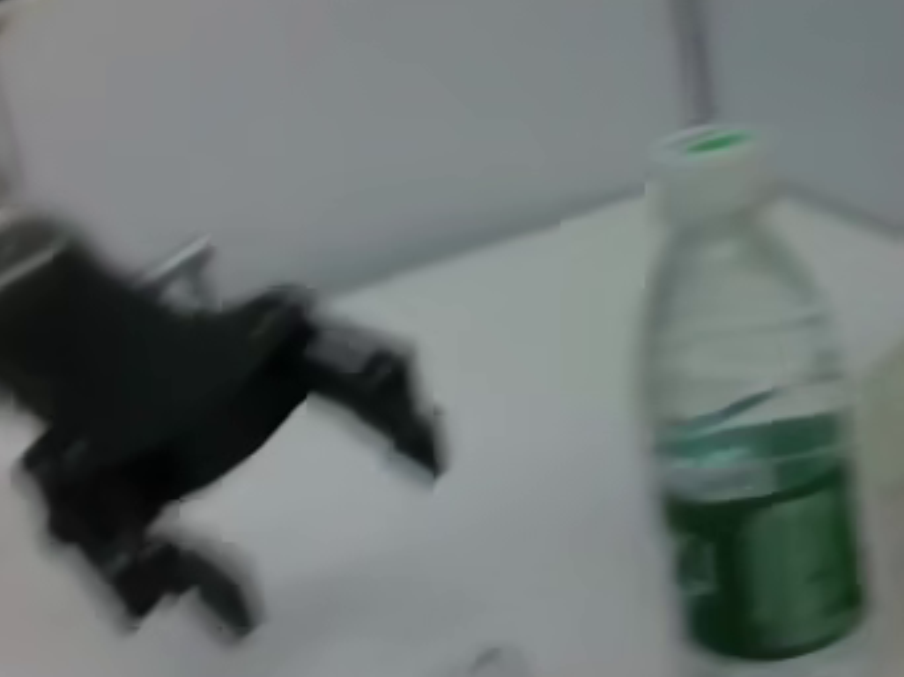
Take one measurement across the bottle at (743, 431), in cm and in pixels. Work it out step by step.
Actual size ≈ 5.6 cm
Opposite edges: (650, 440), (847, 423)
Size in pixels = √((847 - 650)² + (440 - 423)²) = 198 px
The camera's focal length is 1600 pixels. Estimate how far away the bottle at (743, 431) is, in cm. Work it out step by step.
Distance = focal length · actual size / size in pixels = 1600 · 5.6 / 198 = 45.3 cm
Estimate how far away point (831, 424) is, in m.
0.452
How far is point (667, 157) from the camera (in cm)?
43.5
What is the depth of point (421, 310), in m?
0.891
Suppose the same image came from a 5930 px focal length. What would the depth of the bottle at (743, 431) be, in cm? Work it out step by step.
Distance = focal length · actual size / size in pixels = 5930 · 5.6 / 198 = 167.7 cm
